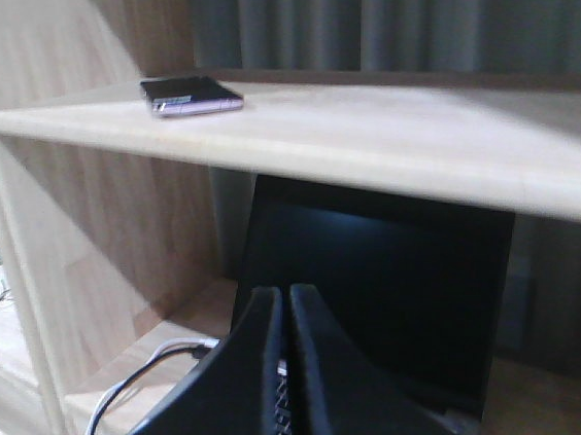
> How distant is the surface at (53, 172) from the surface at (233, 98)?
The distance is about 21.8 cm.
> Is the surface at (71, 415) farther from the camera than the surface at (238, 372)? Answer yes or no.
Yes.
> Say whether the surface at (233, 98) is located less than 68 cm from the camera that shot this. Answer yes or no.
Yes.
